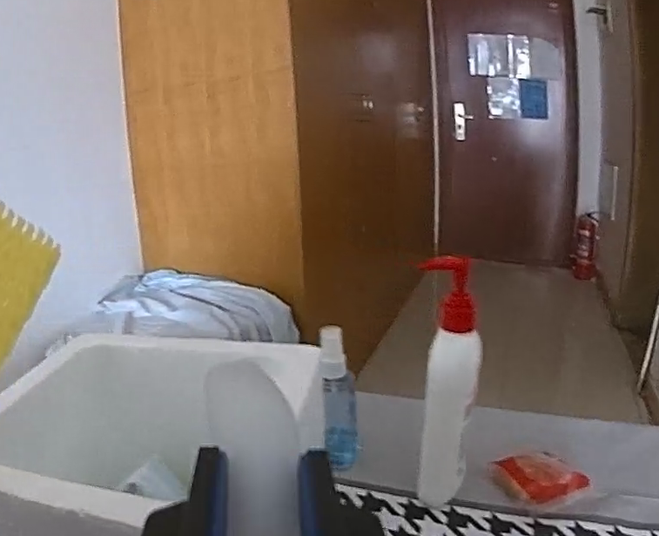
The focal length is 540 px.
Where in the image do you see an orange packet, and how far from the camera (in metres)? Return JSON.
Answer:
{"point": [538, 477], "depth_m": 0.40}
whether the white pump bottle is farther from the viewer than pixel (70,67)
Return JSON.
Answer:
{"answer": false}
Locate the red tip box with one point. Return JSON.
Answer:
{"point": null}
From where this photo was taken, how far away is the white foam box at (17,431)? Answer in metres. Return JSON.
Answer:
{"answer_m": 0.26}
